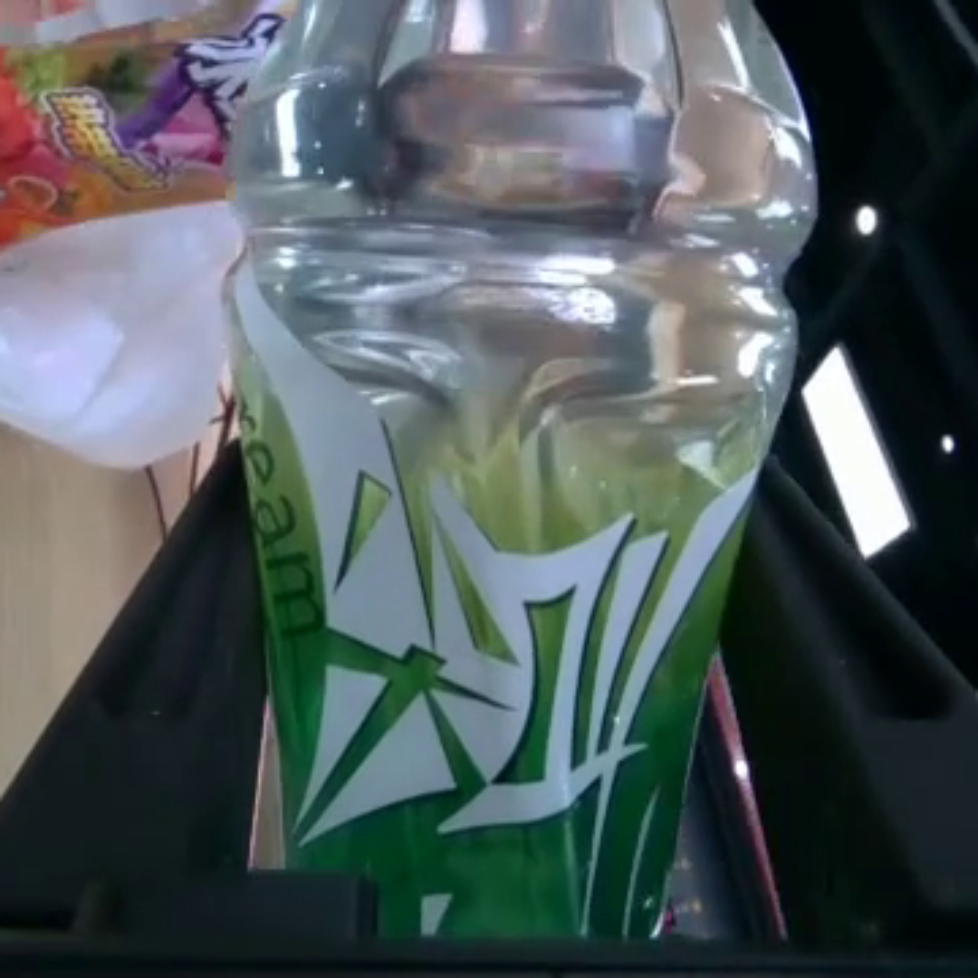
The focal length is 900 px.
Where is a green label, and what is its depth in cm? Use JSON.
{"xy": [495, 615], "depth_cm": 8.9}
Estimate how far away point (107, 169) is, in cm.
25.5
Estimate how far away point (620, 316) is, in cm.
8.6
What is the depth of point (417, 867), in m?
0.10
